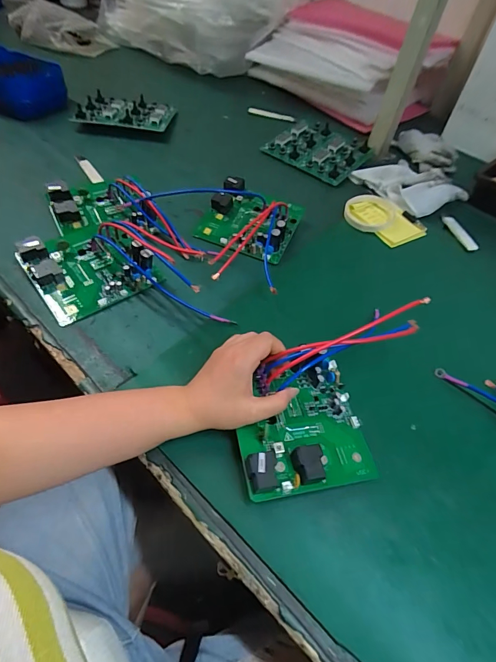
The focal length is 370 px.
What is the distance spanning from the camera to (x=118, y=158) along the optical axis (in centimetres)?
76.2

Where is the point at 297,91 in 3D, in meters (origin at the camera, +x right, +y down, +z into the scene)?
(0.136, -0.664, 1.009)

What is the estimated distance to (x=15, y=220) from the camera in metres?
0.585

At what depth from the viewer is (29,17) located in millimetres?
1134

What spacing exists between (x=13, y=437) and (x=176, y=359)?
0.189m

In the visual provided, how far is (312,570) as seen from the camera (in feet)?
1.097

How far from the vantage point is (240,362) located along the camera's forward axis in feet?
1.218

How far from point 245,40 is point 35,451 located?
114.0 centimetres

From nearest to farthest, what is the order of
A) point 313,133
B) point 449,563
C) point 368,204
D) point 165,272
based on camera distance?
point 449,563 < point 165,272 < point 368,204 < point 313,133

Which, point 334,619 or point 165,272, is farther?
point 165,272

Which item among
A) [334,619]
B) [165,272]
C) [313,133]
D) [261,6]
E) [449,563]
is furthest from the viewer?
[261,6]

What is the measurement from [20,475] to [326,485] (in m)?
0.278

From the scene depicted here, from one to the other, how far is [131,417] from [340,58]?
0.964 meters

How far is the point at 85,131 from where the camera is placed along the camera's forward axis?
78.4 centimetres

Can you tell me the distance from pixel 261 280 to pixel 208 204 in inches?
7.47

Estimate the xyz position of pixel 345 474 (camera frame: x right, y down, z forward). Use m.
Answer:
(0.100, 0.147, 0.378)

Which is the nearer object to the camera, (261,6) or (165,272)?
(165,272)

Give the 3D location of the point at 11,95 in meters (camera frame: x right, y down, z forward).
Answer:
(-0.526, -0.524, 0.815)

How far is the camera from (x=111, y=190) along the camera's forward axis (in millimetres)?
621

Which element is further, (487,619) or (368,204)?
(368,204)

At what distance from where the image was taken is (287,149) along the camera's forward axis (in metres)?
0.797

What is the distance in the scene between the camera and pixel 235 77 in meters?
1.023

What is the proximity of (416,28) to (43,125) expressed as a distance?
764 mm
